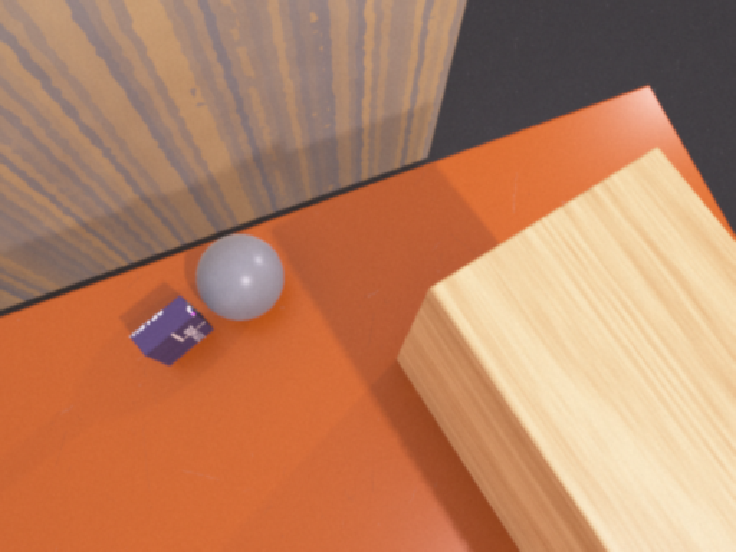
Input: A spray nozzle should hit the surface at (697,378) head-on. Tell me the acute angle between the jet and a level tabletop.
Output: Roughly 90°.
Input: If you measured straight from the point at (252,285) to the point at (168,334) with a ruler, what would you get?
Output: Roughly 0.06m.
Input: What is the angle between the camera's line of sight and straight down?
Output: Roughly 15°.
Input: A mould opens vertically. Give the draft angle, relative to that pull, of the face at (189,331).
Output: Roughly 0°.
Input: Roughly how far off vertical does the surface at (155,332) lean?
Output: Roughly 89°.
